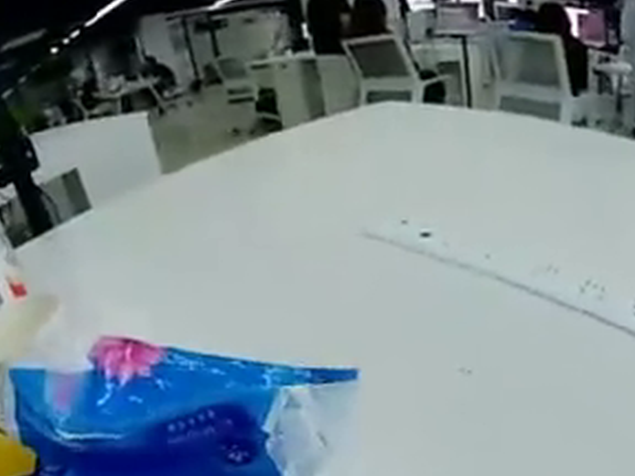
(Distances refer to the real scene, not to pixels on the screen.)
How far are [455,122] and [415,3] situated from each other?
2.91m

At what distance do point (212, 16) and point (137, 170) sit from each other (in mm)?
4224

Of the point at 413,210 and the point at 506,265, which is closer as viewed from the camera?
the point at 506,265

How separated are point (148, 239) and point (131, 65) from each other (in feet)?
18.20

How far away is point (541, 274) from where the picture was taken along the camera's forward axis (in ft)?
1.10

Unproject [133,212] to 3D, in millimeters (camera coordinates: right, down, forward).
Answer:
(-254, -44, 621)

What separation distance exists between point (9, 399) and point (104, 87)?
5847 mm

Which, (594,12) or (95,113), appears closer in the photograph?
(594,12)

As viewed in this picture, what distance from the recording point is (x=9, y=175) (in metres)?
0.64

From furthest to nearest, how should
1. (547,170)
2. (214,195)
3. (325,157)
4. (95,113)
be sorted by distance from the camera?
1. (95,113)
2. (325,157)
3. (214,195)
4. (547,170)

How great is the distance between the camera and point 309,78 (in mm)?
3965

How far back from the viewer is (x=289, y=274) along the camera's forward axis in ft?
1.26

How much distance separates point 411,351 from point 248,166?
0.51m

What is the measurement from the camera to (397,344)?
0.926 feet

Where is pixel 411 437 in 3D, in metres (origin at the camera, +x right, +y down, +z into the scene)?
(0.048, 0.097, 0.214)

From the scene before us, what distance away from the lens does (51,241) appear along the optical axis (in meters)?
0.60

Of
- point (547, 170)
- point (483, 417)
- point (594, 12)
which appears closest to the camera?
point (483, 417)

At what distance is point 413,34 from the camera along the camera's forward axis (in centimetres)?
331.0

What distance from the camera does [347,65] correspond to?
3191mm

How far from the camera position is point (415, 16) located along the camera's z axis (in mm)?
3229

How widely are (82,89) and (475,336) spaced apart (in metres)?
5.82

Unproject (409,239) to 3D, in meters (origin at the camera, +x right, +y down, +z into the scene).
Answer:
(0.081, -0.001, 0.413)
